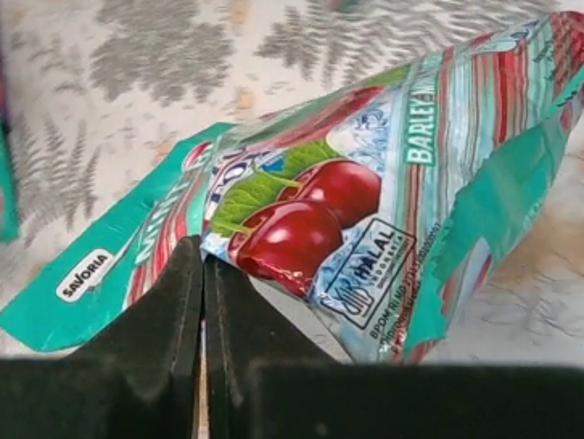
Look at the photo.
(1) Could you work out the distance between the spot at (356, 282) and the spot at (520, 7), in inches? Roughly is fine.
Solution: Somewhere around 9 inches.
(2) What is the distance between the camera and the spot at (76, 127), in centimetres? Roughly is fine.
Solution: 42 centimetres, roughly.
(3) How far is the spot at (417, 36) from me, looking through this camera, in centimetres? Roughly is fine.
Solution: 31 centimetres, roughly.
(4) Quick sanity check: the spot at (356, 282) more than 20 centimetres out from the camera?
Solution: no
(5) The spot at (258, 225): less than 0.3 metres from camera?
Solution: yes
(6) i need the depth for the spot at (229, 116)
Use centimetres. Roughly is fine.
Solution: I'd estimate 36 centimetres.
